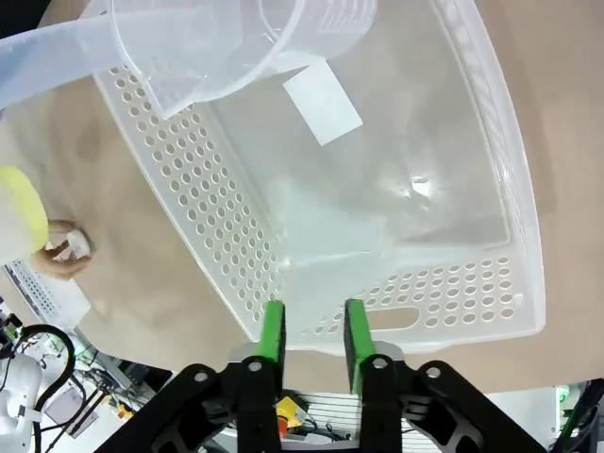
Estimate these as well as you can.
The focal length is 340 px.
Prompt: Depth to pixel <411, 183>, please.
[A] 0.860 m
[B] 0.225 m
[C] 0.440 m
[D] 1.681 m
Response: B

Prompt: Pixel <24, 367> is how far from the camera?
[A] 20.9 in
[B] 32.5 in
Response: A

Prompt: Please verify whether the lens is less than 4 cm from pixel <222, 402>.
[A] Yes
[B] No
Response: B

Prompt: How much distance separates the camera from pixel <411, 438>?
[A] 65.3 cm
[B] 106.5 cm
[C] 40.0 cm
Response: A

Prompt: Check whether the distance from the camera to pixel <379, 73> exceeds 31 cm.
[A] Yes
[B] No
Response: B

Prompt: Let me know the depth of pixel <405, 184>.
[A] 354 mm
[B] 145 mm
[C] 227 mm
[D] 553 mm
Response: C

